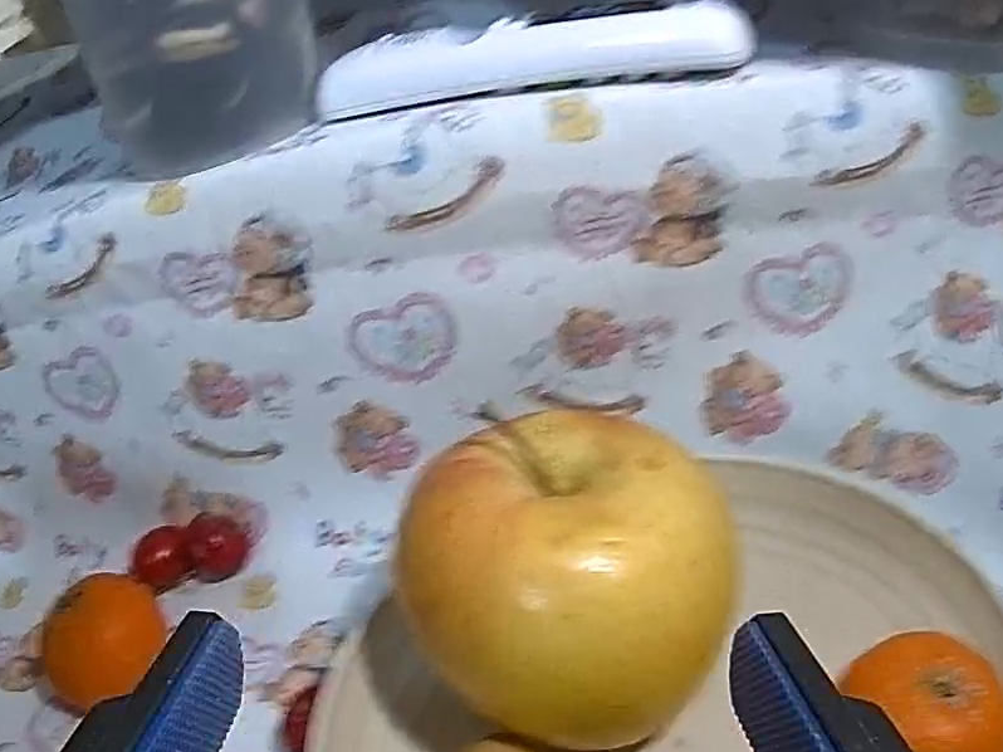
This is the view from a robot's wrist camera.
Need the closer of the apple near (x=567, y=552) and the white remote near (x=645, y=35) to the camera. Tell me briefly. Answer: The apple is in front.
For my lab report, what is the width of the apple near (x=567, y=552)? Tell me briefly. Answer: It measures about 8.2 centimetres.
How far into the scene is the red berry near (x=162, y=564), counting from the camera? Tell me briefly. Answer: Depth: 27.9 centimetres.
how far is it the white remote near (x=645, y=35) to the apple near (x=567, y=552)
Tell me briefly. Answer: Around 14.9 centimetres, point to point.
